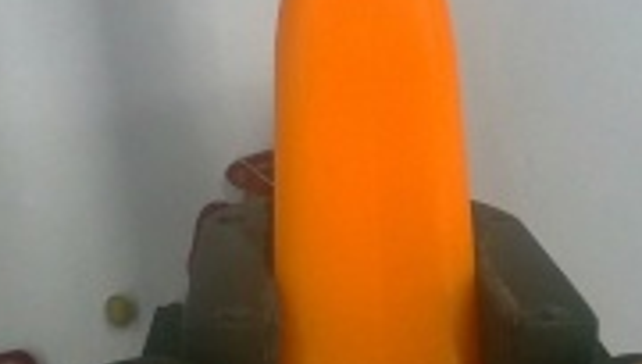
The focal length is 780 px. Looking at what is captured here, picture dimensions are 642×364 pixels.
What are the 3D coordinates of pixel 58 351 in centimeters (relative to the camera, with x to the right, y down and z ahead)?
(-4.7, 3.0, 13.4)

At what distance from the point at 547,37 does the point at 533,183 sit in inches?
1.45

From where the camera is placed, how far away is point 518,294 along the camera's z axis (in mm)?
74

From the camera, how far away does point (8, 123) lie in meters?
0.14

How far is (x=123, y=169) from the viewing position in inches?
5.83

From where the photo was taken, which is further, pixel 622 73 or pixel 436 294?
pixel 622 73

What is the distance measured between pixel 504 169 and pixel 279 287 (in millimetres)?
106

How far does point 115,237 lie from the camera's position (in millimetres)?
143

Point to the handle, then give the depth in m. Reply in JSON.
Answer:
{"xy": [372, 205], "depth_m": 0.074}

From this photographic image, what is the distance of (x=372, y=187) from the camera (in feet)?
0.24

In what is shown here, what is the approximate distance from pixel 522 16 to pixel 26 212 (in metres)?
0.12

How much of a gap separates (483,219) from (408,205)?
0.03 meters

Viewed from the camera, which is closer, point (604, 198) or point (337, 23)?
point (337, 23)

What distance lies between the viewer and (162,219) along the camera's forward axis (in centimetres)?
14.7

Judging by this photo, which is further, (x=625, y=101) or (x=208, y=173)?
(x=625, y=101)

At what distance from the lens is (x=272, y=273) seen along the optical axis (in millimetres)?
78

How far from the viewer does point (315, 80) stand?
77 mm

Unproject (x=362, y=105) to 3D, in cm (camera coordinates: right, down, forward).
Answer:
(0.4, -0.7, 7.6)
